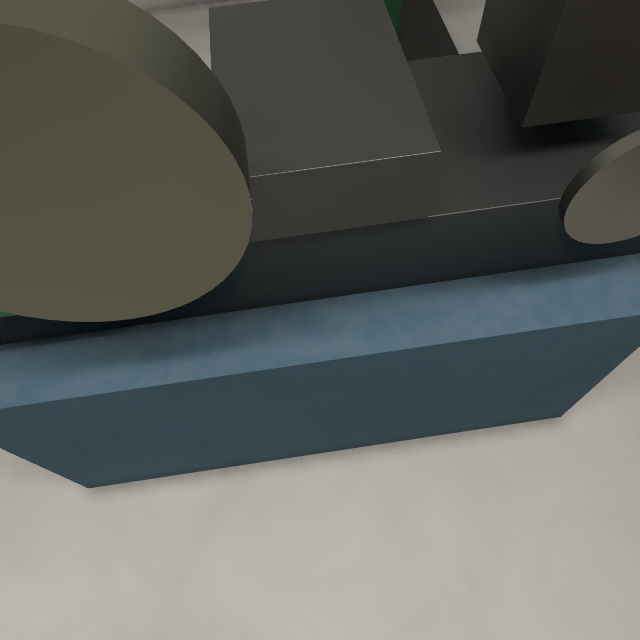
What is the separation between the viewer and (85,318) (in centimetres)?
59.5

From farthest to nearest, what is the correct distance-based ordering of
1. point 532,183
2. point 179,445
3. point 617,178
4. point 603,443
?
1. point 603,443
2. point 179,445
3. point 532,183
4. point 617,178

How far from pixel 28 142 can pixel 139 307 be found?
0.24 metres

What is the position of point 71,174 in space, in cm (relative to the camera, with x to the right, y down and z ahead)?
(-20.9, -12.2, 41.2)

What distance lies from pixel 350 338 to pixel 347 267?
121 millimetres

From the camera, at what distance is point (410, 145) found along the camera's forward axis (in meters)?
0.61

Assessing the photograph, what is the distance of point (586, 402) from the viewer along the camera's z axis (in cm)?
131.7

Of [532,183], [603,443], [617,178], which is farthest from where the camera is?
[603,443]

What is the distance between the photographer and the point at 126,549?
119.0cm

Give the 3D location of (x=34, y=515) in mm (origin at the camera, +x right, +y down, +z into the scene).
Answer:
(-722, 494, 1241)

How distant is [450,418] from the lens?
117.8cm

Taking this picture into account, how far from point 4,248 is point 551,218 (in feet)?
2.40

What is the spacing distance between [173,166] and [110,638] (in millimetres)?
1136

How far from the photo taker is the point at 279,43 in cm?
73.6

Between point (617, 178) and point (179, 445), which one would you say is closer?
point (617, 178)

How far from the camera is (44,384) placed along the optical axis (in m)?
0.81

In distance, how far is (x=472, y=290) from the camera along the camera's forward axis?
0.86 m

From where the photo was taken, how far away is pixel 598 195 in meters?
0.62

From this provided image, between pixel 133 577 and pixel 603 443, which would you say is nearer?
pixel 133 577

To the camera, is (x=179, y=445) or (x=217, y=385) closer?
(x=217, y=385)

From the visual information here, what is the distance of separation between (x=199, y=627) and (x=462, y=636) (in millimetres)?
581

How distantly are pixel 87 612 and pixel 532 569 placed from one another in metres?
1.03

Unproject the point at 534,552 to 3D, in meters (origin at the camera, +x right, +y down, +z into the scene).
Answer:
(0.499, 0.541, 1.143)
